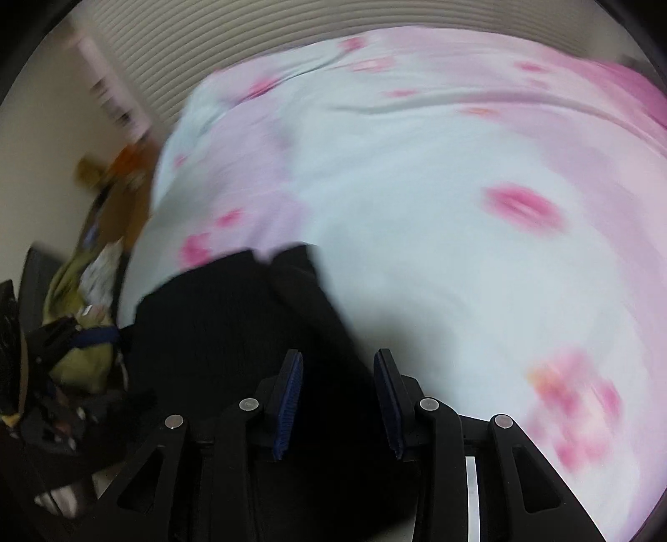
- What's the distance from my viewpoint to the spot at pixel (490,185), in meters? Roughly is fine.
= 0.18
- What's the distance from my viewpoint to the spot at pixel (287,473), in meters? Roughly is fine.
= 0.13
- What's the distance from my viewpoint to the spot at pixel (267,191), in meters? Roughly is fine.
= 0.26
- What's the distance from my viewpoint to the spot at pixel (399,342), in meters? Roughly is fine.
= 0.16
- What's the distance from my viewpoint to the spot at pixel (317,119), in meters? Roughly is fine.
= 0.28
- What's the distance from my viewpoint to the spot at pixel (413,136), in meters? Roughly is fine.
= 0.24
